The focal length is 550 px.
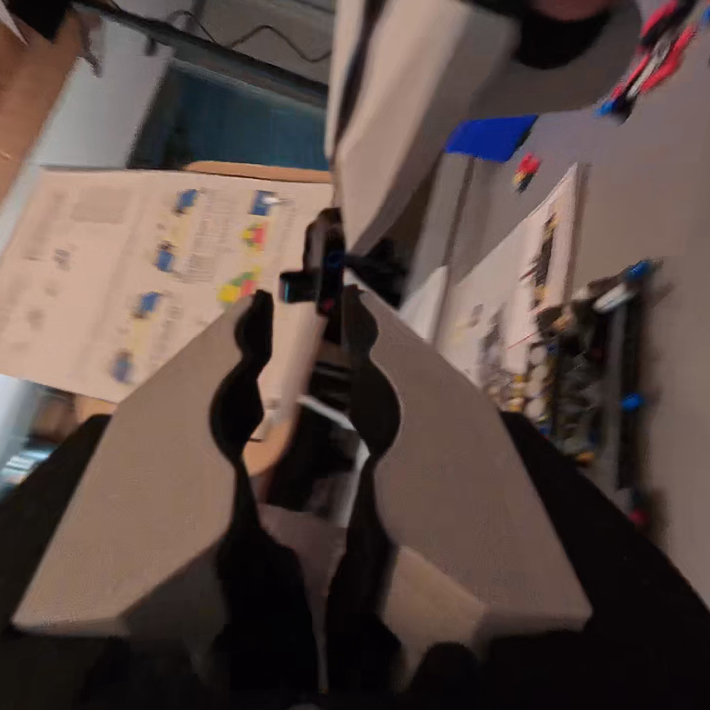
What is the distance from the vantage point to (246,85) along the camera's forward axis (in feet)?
15.123

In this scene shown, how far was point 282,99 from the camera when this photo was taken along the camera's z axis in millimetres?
4676

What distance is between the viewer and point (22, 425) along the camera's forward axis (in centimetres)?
371.8

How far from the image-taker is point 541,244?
0.372m

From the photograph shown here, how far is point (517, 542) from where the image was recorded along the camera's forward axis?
7.5cm

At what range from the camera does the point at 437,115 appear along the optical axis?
111mm

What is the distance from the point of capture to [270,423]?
1.671ft

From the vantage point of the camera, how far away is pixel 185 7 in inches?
179.38

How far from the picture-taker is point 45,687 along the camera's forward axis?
0.054 m

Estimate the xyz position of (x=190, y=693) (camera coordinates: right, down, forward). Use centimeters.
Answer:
(-1.7, 3.4, 5.3)
